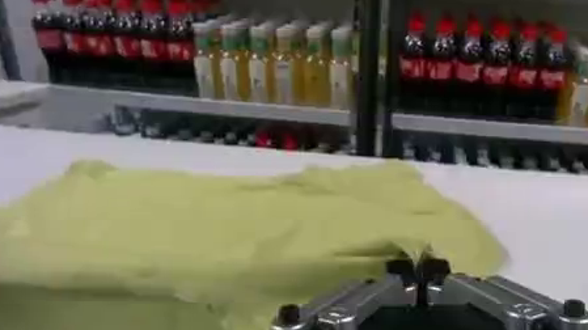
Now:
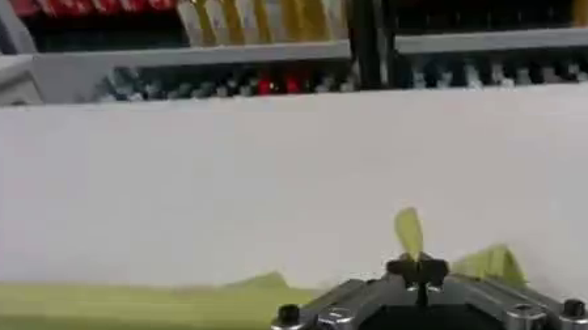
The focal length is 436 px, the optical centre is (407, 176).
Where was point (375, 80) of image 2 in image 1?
[369, 150]
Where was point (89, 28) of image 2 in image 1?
[107, 67]
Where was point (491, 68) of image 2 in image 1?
[478, 153]
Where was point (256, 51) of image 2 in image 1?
[260, 109]
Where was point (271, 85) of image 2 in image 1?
[269, 142]
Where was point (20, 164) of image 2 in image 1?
[28, 181]
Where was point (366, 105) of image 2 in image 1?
[362, 169]
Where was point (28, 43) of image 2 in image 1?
[42, 74]
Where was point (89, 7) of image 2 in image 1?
[111, 49]
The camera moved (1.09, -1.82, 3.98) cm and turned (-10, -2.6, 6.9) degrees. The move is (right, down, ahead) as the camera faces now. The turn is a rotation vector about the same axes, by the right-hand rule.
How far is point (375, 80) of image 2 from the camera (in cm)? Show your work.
Match in image 1: (369, 150)
Lens distortion: small
Corrected for the turn = (369, 150) rotated by (10, 2.6, -6.9) degrees = (381, 76)
Shift in x = 381 - 375 = 6 px, too small to triangulate
Estimated depth ~ 102.1 cm
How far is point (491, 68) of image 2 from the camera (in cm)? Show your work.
Match in image 1: (478, 153)
Lens distortion: small
Corrected for the turn = (478, 153) rotated by (10, 2.6, -6.9) degrees = (493, 65)
Shift in y = 65 - 68 = -3 px, too small to triangulate
Estimated depth ~ 121.1 cm
